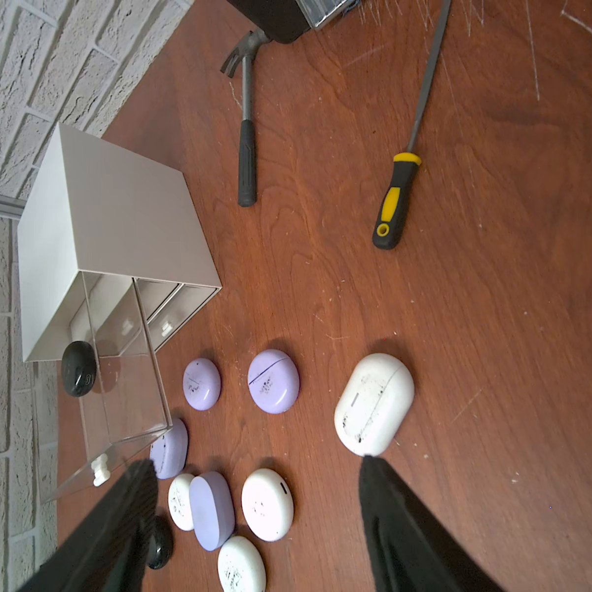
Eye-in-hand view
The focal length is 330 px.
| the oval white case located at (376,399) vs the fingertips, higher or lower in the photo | higher |
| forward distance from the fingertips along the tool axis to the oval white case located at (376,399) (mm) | 97 |
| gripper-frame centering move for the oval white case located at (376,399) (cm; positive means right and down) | 7.3, 6.4 |
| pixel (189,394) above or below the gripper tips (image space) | above |
